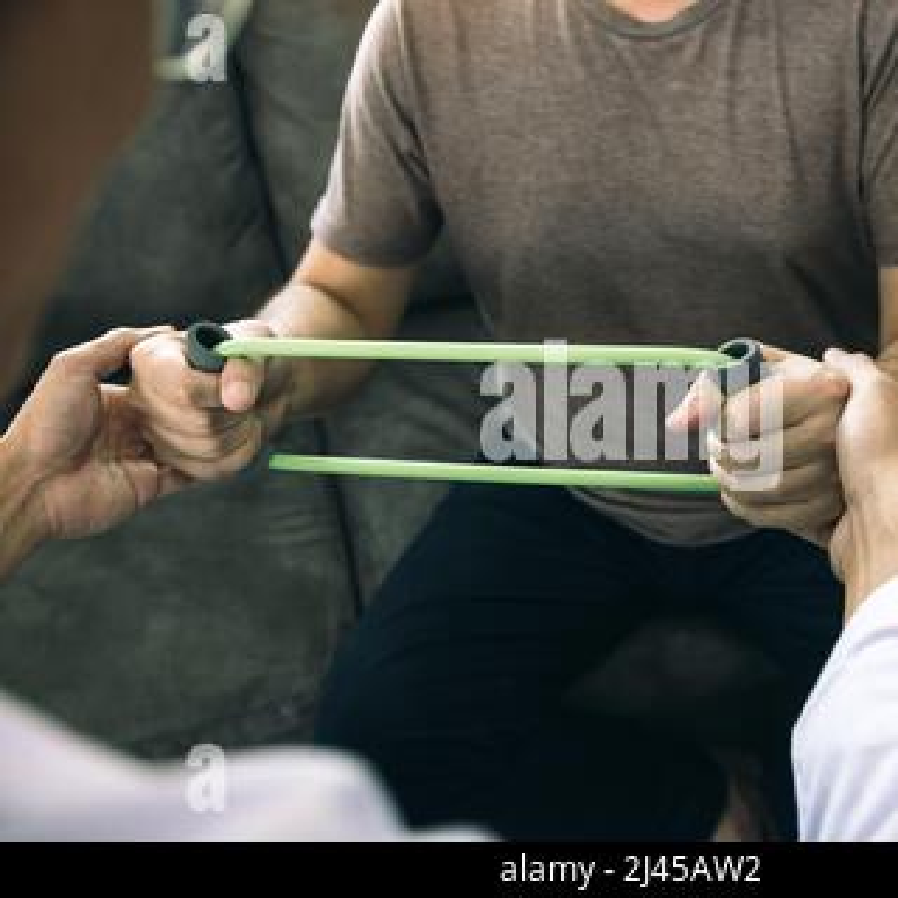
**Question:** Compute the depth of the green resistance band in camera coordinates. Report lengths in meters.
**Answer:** 1.58 m from the camera.

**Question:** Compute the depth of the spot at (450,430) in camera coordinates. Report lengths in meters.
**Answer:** 2.19 m from the camera.

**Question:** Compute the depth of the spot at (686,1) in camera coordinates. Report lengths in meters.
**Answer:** 1.77 m from the camera.

